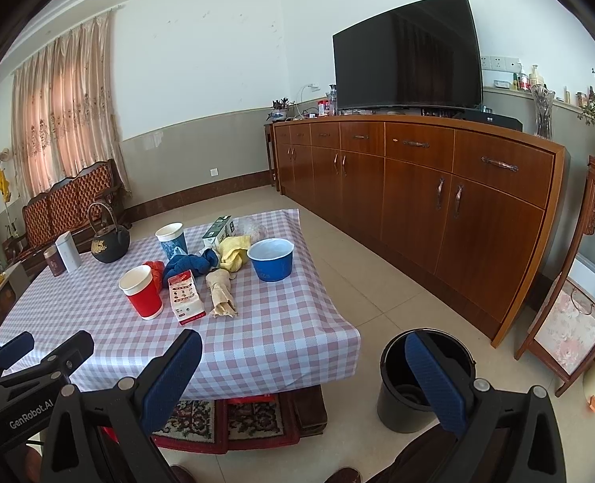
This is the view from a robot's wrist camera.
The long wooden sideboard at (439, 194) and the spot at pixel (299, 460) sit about one hundred one centimetres from each other.
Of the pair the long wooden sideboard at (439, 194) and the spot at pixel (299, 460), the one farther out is the long wooden sideboard at (439, 194).
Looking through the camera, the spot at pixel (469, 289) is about seventy-seven centimetres away.
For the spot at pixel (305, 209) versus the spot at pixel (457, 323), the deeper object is the spot at pixel (305, 209).
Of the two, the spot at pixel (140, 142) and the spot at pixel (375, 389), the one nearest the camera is the spot at pixel (375, 389).
